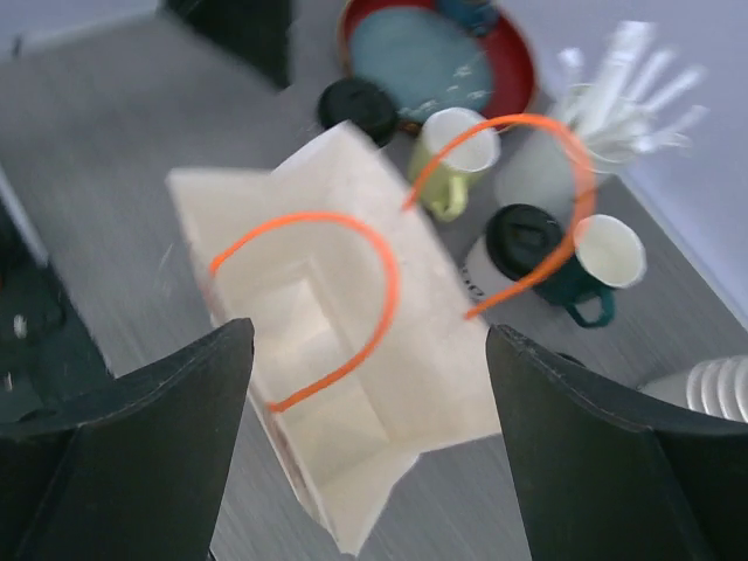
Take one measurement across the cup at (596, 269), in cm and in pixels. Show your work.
Actual size ≈ 11.4 cm
Endpoints: (568, 311), (626, 227)
Apparent size = √((626 − 568)² + (311 − 227)²) = 102 px
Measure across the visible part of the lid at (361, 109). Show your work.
Actual size ≈ 8.3 cm
Endpoints: (320, 96), (398, 121)
Apparent size = √((398 − 320)² + (121 − 96)²) = 82 px
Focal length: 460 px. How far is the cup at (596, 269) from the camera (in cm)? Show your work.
Depth = focal length × actual size ÷ apparent size = 460 × 11.4 ÷ 102 = 51.4 cm
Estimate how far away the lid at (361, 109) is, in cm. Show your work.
Depth = focal length × actual size ÷ apparent size = 460 × 8.3 ÷ 82 = 46.6 cm
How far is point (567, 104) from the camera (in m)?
0.495
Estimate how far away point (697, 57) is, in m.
0.560
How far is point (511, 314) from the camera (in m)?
0.561
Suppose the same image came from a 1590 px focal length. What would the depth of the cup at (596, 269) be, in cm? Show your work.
Depth = focal length × actual size ÷ apparent size = 1590 × 11.4 ÷ 102 = 177.7 cm
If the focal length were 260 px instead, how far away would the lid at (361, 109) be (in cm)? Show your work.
Depth = focal length × actual size ÷ apparent size = 260 × 8.3 ÷ 82 = 26.3 cm
